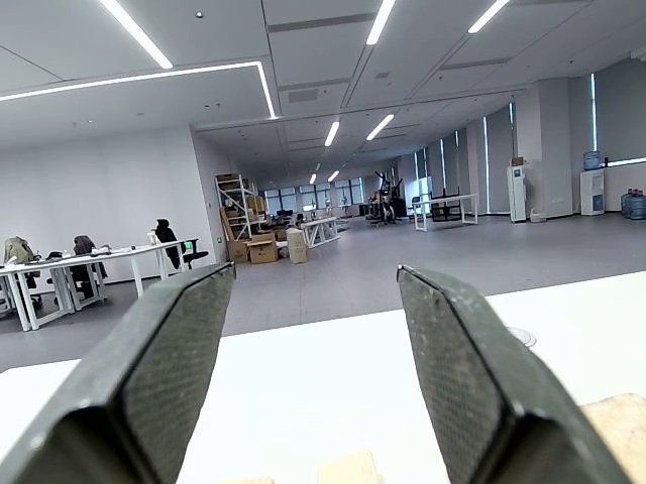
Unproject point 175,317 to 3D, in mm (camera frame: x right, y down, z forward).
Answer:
(-32, 13, 66)

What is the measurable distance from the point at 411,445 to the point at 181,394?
0.213 m

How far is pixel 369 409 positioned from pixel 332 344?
136mm

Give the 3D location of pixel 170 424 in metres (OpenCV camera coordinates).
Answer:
(-0.031, 0.034, 0.063)

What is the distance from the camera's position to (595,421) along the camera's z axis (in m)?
0.187

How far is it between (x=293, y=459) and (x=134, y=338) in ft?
0.710

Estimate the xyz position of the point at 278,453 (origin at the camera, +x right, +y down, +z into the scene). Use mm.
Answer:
(-34, 150, 235)

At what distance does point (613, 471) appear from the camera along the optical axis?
0.130 feet

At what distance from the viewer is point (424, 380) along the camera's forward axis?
0.081 metres

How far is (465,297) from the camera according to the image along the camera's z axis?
67mm

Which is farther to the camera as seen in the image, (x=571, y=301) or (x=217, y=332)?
(x=571, y=301)

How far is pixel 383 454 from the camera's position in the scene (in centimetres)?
22.0

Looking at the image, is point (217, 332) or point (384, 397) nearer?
point (217, 332)

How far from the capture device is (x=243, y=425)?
0.893 feet

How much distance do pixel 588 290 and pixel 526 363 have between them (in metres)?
0.547

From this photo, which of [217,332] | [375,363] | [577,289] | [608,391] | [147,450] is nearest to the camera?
[147,450]

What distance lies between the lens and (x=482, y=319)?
62 mm

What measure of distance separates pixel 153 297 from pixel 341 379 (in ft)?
0.934

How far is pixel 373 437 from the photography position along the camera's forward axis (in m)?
0.238

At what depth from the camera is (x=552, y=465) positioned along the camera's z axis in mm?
44

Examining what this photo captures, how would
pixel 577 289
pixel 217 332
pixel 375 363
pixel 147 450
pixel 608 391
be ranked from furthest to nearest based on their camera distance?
pixel 577 289 > pixel 375 363 > pixel 608 391 > pixel 217 332 > pixel 147 450

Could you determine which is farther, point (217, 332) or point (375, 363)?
point (375, 363)
